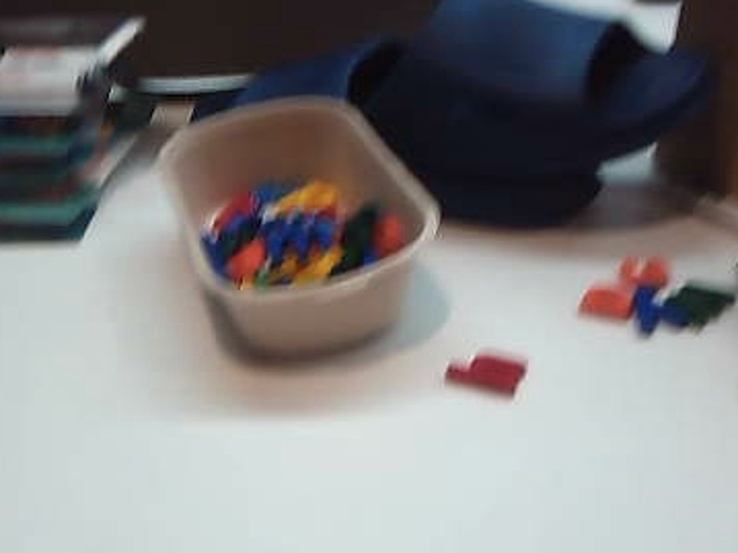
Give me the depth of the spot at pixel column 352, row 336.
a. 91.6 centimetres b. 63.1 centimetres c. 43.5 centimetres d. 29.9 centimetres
c. 43.5 centimetres

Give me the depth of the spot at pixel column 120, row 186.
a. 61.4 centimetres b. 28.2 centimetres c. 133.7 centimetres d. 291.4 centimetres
a. 61.4 centimetres

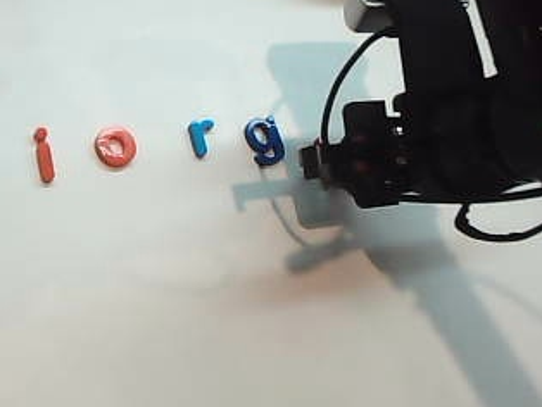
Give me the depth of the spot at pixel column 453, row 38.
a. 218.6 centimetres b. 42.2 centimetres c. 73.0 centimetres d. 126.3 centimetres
b. 42.2 centimetres

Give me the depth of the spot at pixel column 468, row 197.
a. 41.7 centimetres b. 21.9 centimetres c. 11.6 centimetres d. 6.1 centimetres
a. 41.7 centimetres

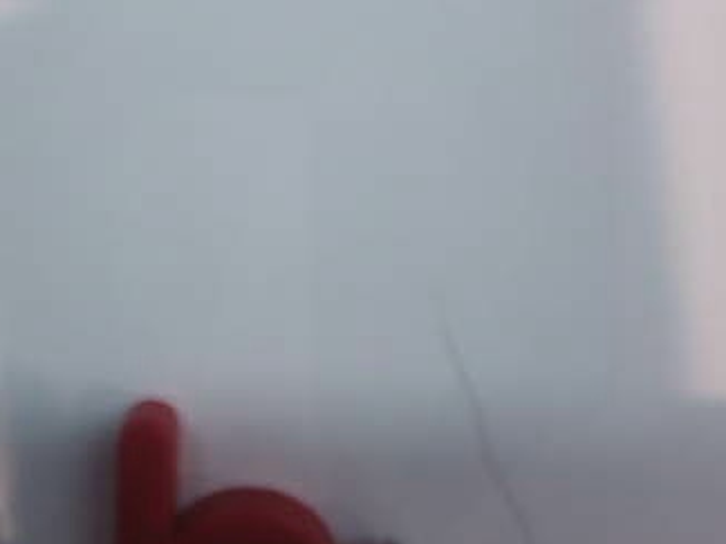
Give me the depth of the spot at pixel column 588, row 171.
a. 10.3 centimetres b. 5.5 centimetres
a. 10.3 centimetres

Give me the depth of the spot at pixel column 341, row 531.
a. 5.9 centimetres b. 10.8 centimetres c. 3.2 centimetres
b. 10.8 centimetres

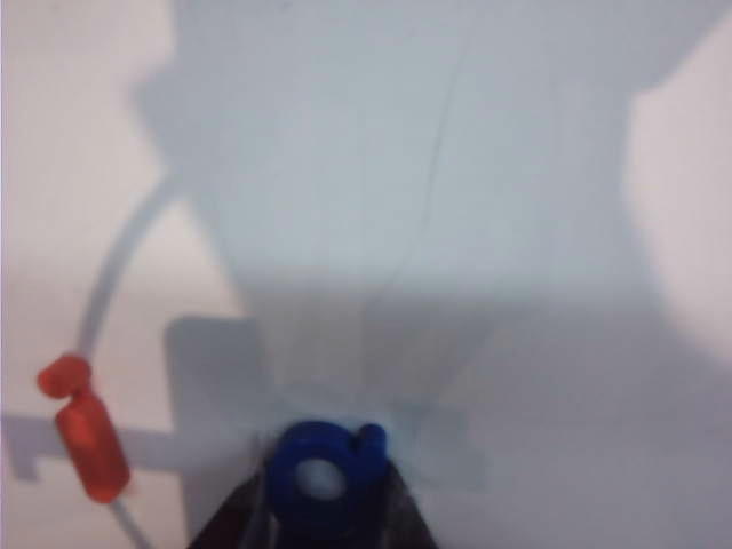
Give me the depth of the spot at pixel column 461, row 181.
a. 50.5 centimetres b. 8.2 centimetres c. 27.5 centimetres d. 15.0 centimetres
b. 8.2 centimetres

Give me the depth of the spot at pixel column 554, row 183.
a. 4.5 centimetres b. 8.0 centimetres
b. 8.0 centimetres

